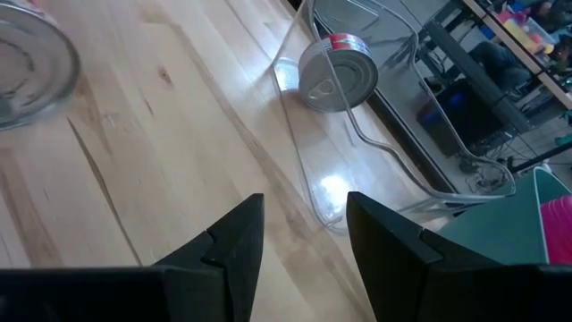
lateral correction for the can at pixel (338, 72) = right
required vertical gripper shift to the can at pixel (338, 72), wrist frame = up by 33mm
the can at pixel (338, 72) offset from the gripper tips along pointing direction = 224mm
